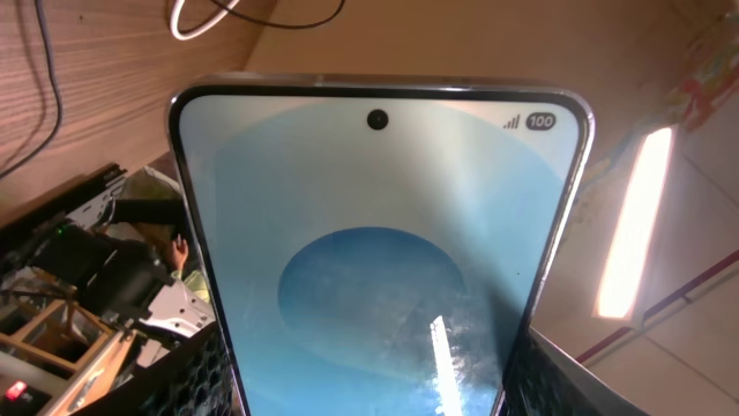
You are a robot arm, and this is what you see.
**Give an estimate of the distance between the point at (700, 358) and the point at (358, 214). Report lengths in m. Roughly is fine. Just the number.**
2.98

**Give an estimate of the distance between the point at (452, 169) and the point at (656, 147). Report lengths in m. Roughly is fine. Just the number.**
2.57

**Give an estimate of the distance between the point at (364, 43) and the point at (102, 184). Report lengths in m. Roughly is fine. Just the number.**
0.56

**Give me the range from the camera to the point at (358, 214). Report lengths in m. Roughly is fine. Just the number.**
0.07

